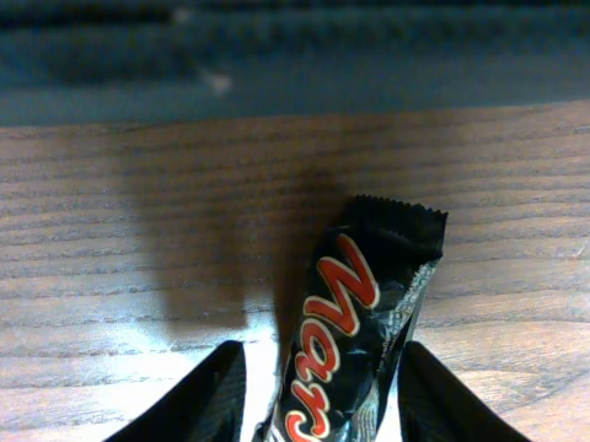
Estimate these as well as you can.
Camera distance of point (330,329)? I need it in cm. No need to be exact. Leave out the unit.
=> 8
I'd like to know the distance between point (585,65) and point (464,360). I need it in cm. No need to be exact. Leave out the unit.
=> 8
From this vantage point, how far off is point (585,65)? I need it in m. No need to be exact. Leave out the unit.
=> 0.09
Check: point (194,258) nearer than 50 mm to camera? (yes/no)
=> No.
